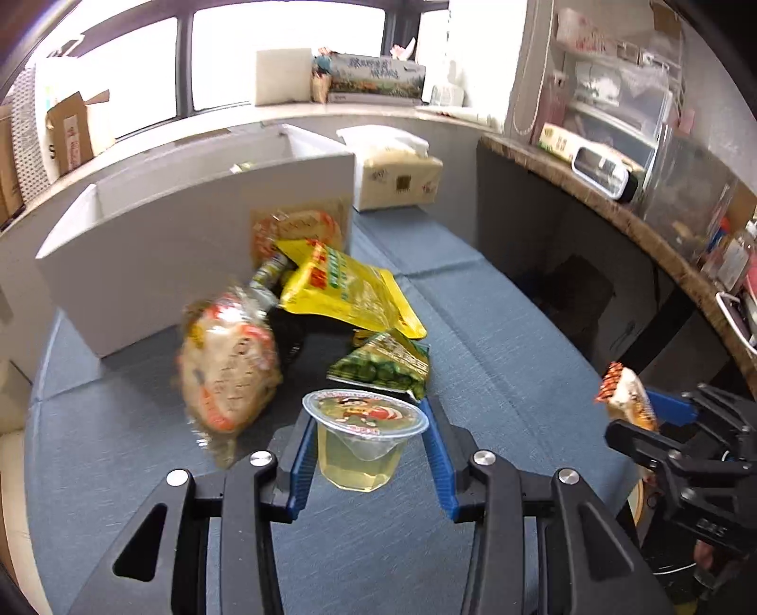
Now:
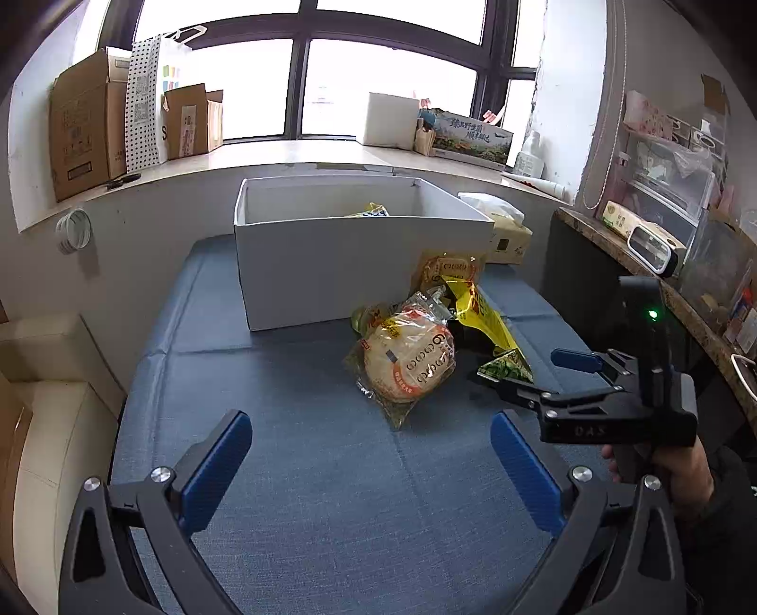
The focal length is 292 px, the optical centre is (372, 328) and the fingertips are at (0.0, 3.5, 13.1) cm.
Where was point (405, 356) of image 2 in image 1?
[211, 375]
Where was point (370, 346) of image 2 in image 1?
[183, 362]
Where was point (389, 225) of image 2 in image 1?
[206, 193]
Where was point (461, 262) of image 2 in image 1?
[307, 217]
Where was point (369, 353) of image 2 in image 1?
[184, 372]
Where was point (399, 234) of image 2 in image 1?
[218, 200]
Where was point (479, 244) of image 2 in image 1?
[333, 189]
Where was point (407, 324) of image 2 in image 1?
[210, 329]
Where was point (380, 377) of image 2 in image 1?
[195, 405]
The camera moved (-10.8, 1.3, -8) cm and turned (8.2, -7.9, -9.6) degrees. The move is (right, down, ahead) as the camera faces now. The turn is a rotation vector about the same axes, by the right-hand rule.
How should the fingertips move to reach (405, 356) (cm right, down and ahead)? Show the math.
Same point in image 1: (211, 375)
Lens distortion: too large to triangulate
Estimated depth ~ 24.2 cm
Right of the camera = (x - centre x) * depth / focal length = (405 - 372) * 24.2 / 292 = 2.7 cm
Down from the camera = (y - centre y) * depth / focal length = (356 - 328) * 24.2 / 292 = 2.3 cm
From the fingertips = (right, down, depth) - fingertips = (2.7, 2.3, 24.2) - (0.0, 3.5, 13.1) = (2.7, -1.2, 11.1) cm
Would the fingertips close on that exact spot? no
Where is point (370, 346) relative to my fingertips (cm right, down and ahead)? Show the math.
Same point in image 1: (183, 362)
Lens distortion: too large to triangulate
Estimated depth ~ 26.1 cm
Right of the camera = (x - centre x) * depth / focal length = (370 - 372) * 26.1 / 292 = -0.2 cm
Down from the camera = (y - centre y) * depth / focal length = (346 - 328) * 26.1 / 292 = 1.6 cm
From the fingertips = (right, down, depth) - fingertips = (-0.2, 1.6, 26.1) - (0.0, 3.5, 13.1) = (-0.2, -1.9, 13.0) cm
Would the fingertips close on that exact spot? no
